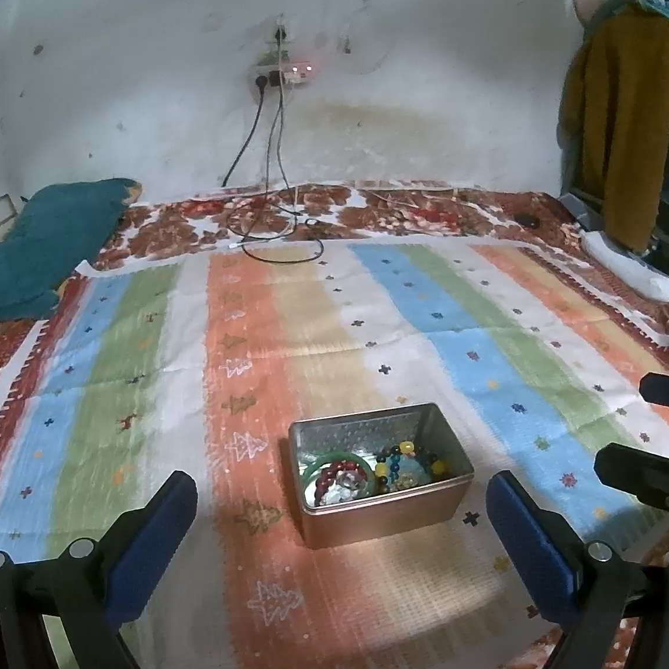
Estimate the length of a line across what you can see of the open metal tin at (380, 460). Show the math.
True size ≈ 11.4 cm
Edge pixels: (373, 410), (391, 535)
Size in the image = √((391 - 373)² + (535 - 410)²) = 126 px
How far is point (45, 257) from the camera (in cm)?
58.4
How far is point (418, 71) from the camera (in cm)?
83.8
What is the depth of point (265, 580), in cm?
24.9
